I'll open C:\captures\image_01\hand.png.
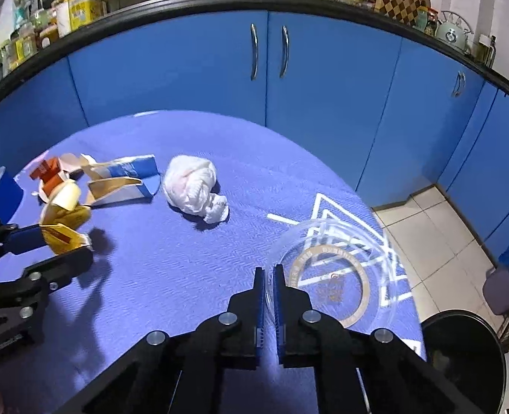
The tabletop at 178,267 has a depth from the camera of 14.8 centimetres.
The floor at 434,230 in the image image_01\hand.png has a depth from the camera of 87.0 centimetres.
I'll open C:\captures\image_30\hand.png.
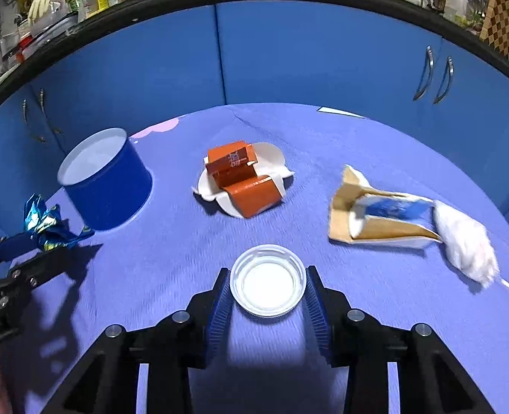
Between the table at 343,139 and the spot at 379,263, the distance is 14.4 centimetres.
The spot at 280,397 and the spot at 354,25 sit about 41.0 centimetres from each other.
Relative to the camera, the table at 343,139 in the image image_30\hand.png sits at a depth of 22.8 centimetres.
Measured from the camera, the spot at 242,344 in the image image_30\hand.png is 11.3 centimetres away.
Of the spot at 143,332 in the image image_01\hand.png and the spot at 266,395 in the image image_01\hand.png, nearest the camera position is the spot at 266,395 in the image image_01\hand.png.
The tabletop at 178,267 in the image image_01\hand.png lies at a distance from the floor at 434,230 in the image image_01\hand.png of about 117.2 centimetres.
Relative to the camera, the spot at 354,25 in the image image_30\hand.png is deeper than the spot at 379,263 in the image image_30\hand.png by 9.4 centimetres.
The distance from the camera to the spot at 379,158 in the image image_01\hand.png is 70.3 centimetres.
